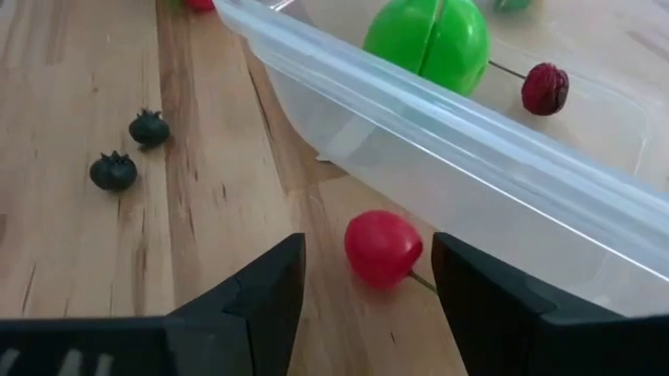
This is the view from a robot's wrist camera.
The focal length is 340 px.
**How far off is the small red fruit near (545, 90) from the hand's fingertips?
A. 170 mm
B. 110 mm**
B. 110 mm

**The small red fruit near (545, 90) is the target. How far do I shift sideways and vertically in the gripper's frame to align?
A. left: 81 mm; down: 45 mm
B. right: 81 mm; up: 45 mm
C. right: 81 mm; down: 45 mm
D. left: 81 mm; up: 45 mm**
B. right: 81 mm; up: 45 mm

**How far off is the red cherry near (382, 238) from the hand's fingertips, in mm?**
5 mm.

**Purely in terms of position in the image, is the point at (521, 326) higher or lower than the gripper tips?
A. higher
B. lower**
B. lower

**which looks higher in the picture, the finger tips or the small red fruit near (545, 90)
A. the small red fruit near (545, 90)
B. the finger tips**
A. the small red fruit near (545, 90)

